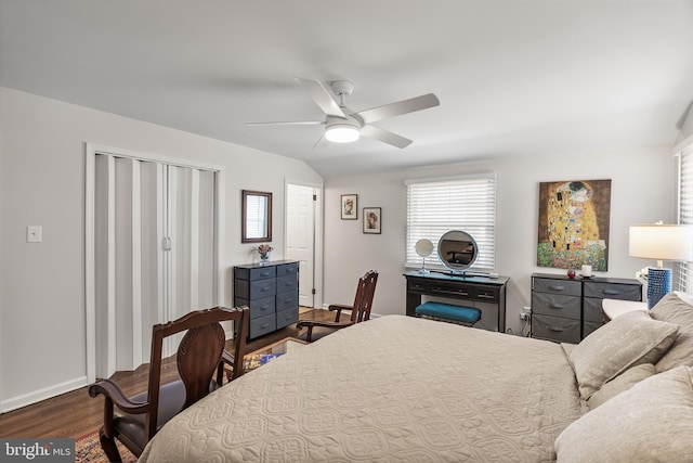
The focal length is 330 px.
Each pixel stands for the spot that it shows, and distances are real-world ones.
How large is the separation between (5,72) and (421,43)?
8.82ft

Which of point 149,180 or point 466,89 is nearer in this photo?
point 466,89

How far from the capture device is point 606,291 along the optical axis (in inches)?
125

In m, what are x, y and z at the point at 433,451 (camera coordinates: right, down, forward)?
(0.28, 0.72, 1.06)

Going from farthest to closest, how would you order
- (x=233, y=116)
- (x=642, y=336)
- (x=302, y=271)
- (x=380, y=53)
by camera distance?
(x=302, y=271) → (x=233, y=116) → (x=380, y=53) → (x=642, y=336)

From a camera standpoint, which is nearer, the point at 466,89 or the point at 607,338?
the point at 607,338

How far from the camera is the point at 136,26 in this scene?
1667 mm

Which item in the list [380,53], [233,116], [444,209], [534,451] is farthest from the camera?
[444,209]

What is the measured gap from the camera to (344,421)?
1.23 m

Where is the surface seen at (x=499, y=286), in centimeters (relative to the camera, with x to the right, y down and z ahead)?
(169, 61, 359)

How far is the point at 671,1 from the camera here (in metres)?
1.43

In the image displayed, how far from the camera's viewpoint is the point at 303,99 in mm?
2543

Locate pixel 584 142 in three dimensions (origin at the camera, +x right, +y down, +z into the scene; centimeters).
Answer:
(246, -92, 337)

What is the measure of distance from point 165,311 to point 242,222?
51.9 inches

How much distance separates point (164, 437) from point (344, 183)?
4371 millimetres

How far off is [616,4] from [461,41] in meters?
0.66

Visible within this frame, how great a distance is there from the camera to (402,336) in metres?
2.18

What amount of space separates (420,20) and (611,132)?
106 inches

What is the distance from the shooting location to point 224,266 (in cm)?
393

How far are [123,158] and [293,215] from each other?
282 cm

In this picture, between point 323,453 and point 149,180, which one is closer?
point 323,453

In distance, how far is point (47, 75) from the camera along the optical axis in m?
2.20

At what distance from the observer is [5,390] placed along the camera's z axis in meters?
2.40
